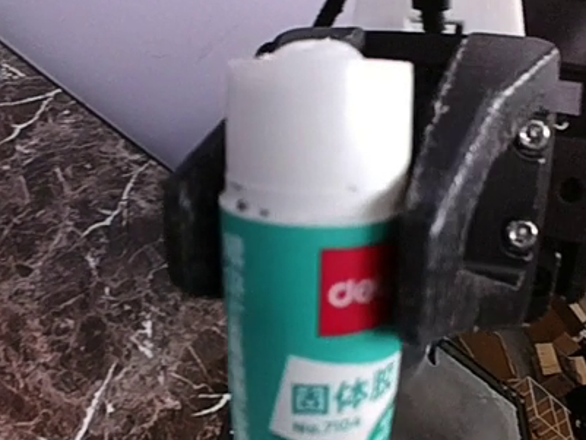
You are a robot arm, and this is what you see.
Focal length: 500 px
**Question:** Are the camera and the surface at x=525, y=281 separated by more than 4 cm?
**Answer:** Yes

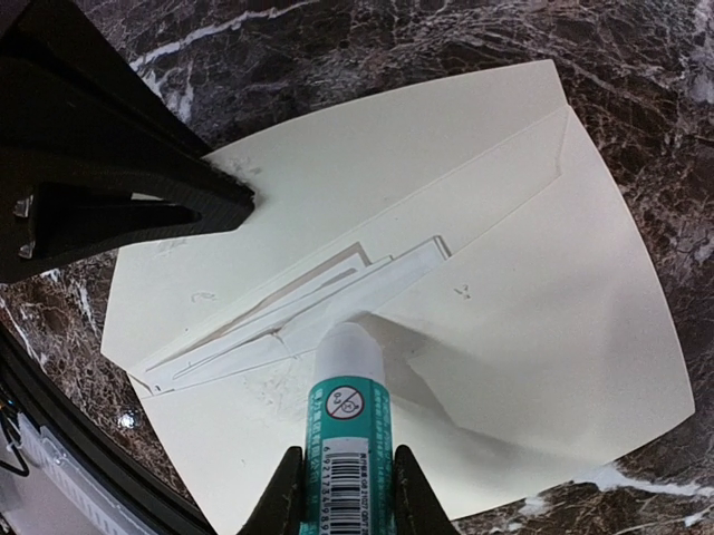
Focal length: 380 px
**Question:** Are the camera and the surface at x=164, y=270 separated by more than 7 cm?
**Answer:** Yes

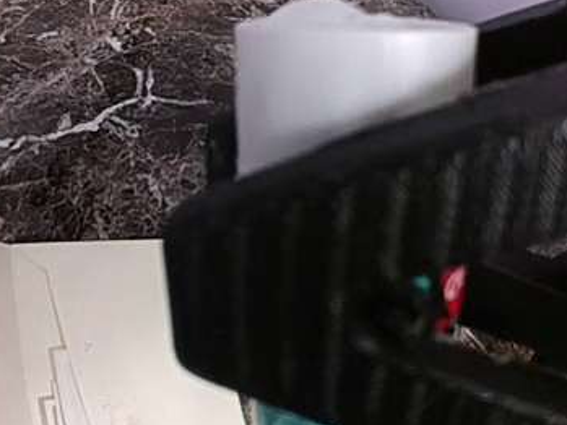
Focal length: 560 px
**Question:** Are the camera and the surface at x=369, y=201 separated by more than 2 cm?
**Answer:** Yes

